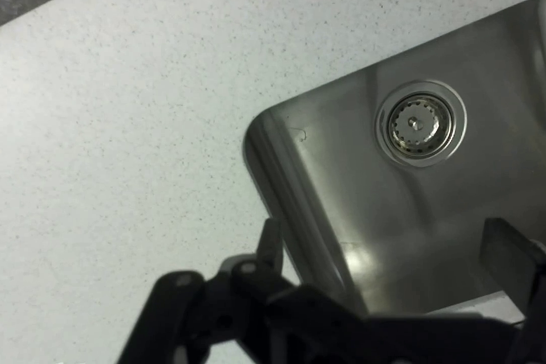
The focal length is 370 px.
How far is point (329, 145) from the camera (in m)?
0.501
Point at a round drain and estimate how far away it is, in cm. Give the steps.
Pixel: (422, 114)
Edge pixels: (376, 123), (465, 123)
Apparent size = 465 - 376 = 89 px
Actual size ~ 11.6 cm
Depth = focal length * actual size / apparent size = 370 * 11.6 / 89 = 48.2 cm
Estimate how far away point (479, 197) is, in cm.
51.1
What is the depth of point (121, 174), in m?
0.360
